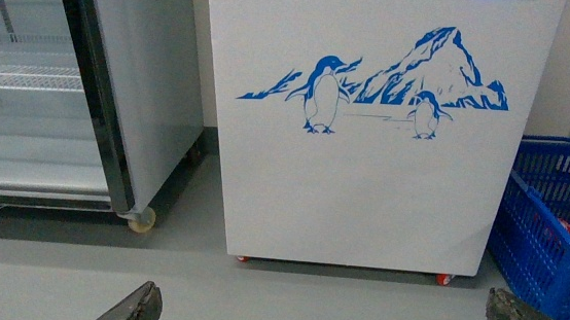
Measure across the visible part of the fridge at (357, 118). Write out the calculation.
Real size ≈ 49.2 cm
Edge pixels: (217, 118), (526, 118)
Apparent size = 526 - 217 = 309 px
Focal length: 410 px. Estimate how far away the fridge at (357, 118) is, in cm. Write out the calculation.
Distance from the camera = focal length · real size / apparent size = 410 · 49.2 / 309 = 65.3 cm
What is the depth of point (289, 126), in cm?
68.8
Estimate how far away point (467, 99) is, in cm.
62.6
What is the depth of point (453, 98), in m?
0.629
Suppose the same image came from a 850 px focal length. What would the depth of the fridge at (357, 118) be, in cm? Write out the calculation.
Distance from the camera = focal length · real size / apparent size = 850 · 49.2 / 309 = 135.3 cm
